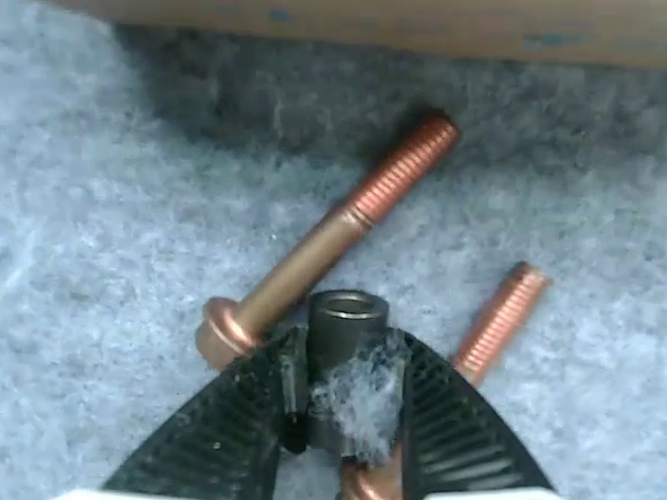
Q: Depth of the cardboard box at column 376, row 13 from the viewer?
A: 0.075 m
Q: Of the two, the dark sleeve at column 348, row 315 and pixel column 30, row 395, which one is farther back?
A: Pixel column 30, row 395
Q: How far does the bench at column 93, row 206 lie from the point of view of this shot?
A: 0.126 m
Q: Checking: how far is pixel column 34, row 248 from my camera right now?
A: 0.131 m
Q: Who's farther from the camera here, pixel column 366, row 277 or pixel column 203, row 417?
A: Pixel column 366, row 277
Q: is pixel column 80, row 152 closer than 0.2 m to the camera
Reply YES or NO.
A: YES
